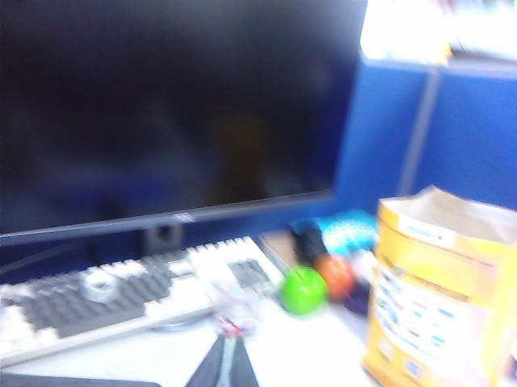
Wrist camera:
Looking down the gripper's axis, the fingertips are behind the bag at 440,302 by 229 millimeters.
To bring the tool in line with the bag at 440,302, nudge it right.
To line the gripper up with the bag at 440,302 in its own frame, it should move 197 millimeters right and 217 millimeters down.
